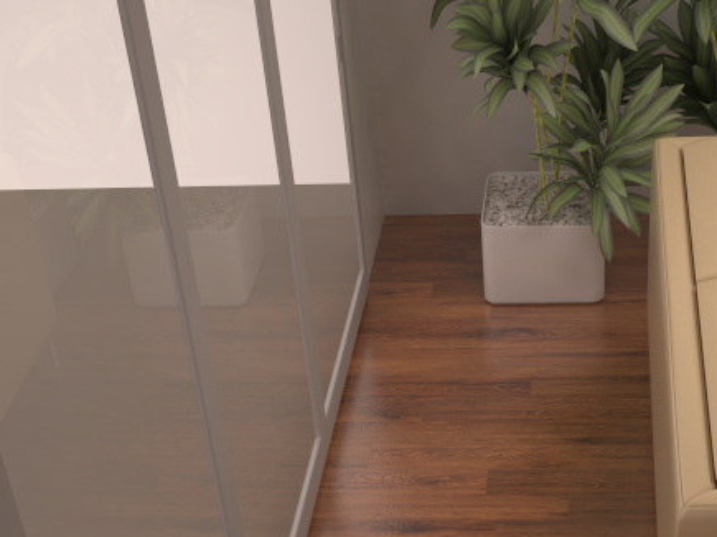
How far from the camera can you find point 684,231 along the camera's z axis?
12.7ft

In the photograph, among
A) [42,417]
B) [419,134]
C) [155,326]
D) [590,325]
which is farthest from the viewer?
[419,134]

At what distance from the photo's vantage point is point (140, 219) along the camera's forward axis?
2.73 metres

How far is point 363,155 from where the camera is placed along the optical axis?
5.36m

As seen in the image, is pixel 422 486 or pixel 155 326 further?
pixel 422 486

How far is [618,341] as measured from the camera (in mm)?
4908

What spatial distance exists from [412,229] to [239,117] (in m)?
2.30

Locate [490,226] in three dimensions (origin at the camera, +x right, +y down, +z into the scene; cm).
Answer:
(45, -14, 505)

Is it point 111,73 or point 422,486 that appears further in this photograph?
point 422,486

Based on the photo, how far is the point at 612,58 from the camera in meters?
4.98

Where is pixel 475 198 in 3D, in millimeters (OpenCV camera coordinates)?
(459, -268, 5785)

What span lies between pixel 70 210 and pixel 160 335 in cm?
51

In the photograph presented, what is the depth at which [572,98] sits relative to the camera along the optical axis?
4.92 metres

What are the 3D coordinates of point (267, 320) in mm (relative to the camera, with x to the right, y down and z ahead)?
(-230, 134, 3737)

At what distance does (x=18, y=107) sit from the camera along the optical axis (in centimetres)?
219

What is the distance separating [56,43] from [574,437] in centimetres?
254

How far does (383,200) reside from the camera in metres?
5.83

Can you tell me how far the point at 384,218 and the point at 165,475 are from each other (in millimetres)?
3126

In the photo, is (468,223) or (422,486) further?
(468,223)

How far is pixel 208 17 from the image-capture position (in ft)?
10.7

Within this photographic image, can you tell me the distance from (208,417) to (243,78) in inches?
34.5

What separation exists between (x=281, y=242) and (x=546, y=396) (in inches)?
47.2

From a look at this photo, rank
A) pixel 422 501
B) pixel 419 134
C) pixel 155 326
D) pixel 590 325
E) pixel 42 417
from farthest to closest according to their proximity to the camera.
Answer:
pixel 419 134
pixel 590 325
pixel 422 501
pixel 155 326
pixel 42 417
